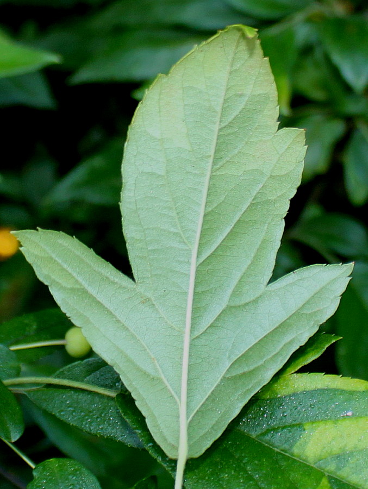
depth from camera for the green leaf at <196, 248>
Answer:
about 0.137 meters
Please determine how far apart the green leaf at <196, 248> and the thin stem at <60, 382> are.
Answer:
about 0.039 meters
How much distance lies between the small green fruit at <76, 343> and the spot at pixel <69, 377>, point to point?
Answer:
about 0.013 meters
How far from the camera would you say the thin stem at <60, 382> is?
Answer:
about 0.148 meters
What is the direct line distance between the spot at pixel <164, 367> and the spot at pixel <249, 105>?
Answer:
about 0.050 meters
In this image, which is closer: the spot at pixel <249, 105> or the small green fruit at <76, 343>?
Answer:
the spot at pixel <249, 105>
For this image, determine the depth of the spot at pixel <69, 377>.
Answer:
about 0.150 meters
